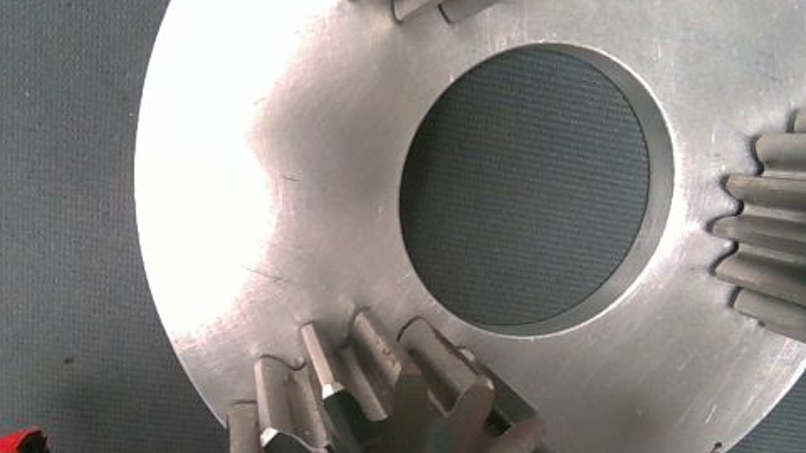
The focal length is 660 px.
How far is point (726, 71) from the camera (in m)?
0.111
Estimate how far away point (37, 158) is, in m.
0.108
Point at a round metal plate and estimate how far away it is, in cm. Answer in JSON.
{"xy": [291, 94], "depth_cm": 10.3}
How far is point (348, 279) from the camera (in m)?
0.113
